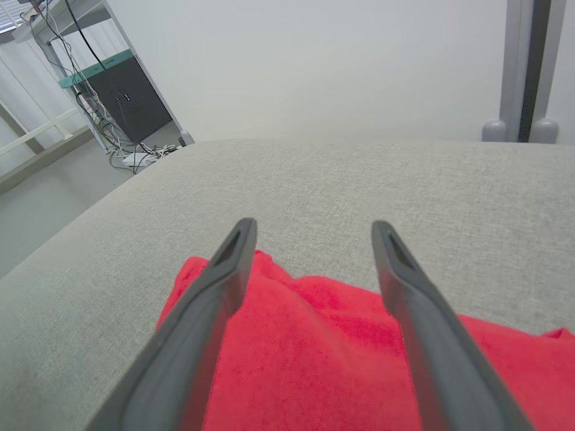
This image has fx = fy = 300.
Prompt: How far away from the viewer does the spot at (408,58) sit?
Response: 50.7 cm

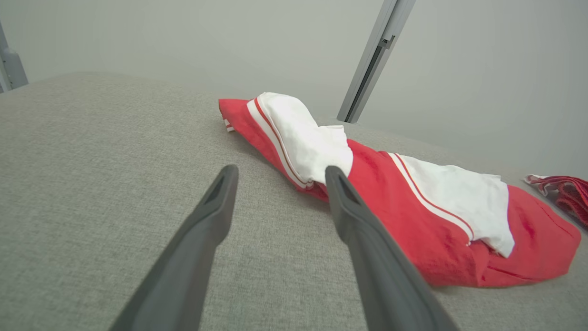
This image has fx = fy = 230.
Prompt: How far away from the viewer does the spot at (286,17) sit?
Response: 56.1 cm

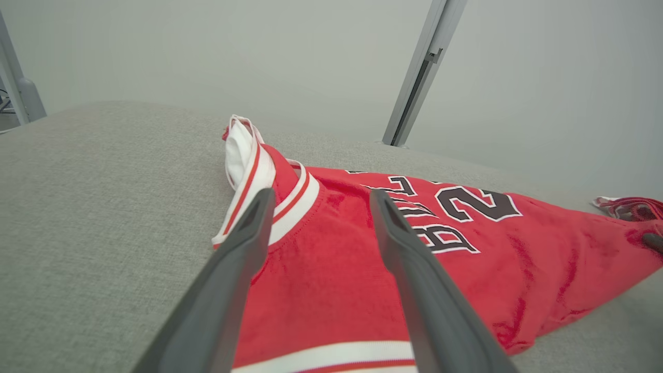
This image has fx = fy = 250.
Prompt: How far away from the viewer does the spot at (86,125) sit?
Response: 30.5 cm

